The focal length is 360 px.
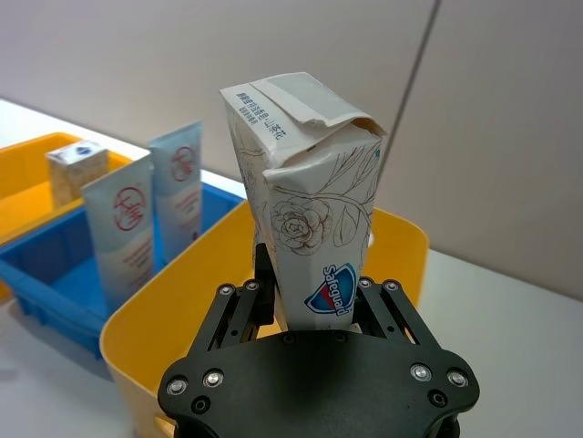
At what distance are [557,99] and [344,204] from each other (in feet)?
1.365

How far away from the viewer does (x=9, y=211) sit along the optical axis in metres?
0.478

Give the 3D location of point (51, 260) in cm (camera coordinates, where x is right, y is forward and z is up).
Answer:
(-26.1, 38.3, -4.7)

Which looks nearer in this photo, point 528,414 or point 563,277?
point 528,414

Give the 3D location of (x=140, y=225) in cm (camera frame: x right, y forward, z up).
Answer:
(-13.7, 31.9, -0.8)

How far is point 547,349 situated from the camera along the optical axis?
1.351ft

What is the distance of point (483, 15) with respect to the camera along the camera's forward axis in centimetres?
37.5

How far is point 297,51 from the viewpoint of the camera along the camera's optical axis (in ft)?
1.541

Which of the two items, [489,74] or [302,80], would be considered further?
[489,74]

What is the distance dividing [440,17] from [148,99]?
1.534 ft

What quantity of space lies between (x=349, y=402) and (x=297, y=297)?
0.036m

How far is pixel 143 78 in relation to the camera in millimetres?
591

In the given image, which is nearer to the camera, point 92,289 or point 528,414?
point 528,414

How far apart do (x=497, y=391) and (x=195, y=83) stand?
0.564 metres

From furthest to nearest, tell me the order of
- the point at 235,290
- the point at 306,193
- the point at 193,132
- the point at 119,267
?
1. the point at 193,132
2. the point at 119,267
3. the point at 235,290
4. the point at 306,193

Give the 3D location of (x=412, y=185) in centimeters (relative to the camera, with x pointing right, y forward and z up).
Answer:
(17.0, 51.1, 4.5)

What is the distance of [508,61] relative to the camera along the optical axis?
15.29 inches

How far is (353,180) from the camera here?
99mm

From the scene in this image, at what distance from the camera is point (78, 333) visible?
0.324 metres

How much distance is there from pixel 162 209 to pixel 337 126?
0.329 meters

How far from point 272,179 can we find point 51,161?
1.432 ft

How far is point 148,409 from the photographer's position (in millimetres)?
218

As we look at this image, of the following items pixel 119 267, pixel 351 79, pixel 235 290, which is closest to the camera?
pixel 235 290
